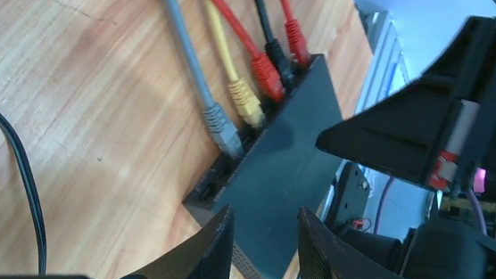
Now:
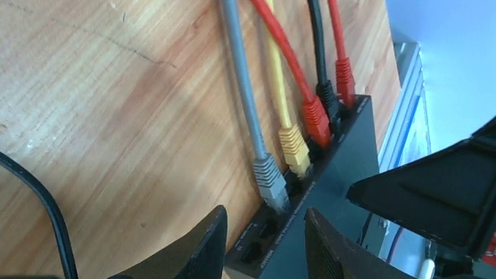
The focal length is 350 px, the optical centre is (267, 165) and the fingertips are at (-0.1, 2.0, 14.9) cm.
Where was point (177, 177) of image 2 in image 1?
[128, 121]
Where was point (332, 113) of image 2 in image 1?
[282, 69]
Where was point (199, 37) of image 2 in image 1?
out of view
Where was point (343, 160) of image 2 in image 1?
[297, 111]
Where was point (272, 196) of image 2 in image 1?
[223, 140]
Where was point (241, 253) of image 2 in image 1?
[199, 193]
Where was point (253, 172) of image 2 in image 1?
[204, 120]
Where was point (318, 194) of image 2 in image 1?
[271, 141]
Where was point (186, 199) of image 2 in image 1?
[139, 141]
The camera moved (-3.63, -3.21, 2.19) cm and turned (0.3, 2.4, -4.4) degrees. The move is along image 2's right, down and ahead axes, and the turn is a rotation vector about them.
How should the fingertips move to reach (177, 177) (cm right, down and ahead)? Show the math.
Match in image 1: (128, 121)
Lens distortion: small
Corrected for the turn = (128, 121) rotated by (-0.3, -2.4, 4.4) degrees = (115, 111)
Shift in y = 111 - 177 = -66 px
Pixels from centre = 111 - 165 = -54 px
Depth = (focal length * move down - pixels from centre * move ahead) / shift = (350 * (-3.21) - (-54) * 2.19) / (-66) = (-1123.5 - (-118.26)) / (-66) = -1005.24 / (-66) = 15.2 cm
Right of the camera = (x - centre x) * depth / focal length = (177 - 267) * 15.2 / 350 = -3.9 cm
Down from the camera = (y - centre y) * depth / focal length = (177 - 165) * 15.2 / 350 = 0.5 cm
Offset = (right, down, depth) - fingertips = (-3.9, 0.5, 15.2) - (-0.1, 2.0, 14.9) = (-3.8, -1.5, 0.3) cm
Would closing now pinch that exact spot? maybe
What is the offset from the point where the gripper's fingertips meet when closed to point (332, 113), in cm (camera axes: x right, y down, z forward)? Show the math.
Match in image 1: (282, 69)
Lens distortion: small
Corrected for the turn = (282, 69) rotated by (-0.3, -2.4, 4.4) degrees = (275, 72)
Shift in x = 275 - 332 = -57 px
Pixels from centre = 275 - 267 = 8 px
Depth = (focal length * move right - pixels from centre * move ahead) / shift = (350 * (-3.63) - 8 * 2.19) / (-57) = (-1270.5 - 17.52) / (-57) = -1288.02 / (-57) = 22.6 cm
Right of the camera = (x - centre x) * depth / focal length = (332 - 267) * 22.6 / 350 = 4.2 cm
Down from the camera = (y - centre y) * depth / focal length = (113 - 165) * 22.6 / 350 = -3.4 cm
Offset = (right, down, depth) - fingertips = (4.2, -3.4, 22.6) - (-0.1, 2.0, 14.9) = (4.3, -5.4, 7.7) cm
Would closing now pinch that exact spot? no
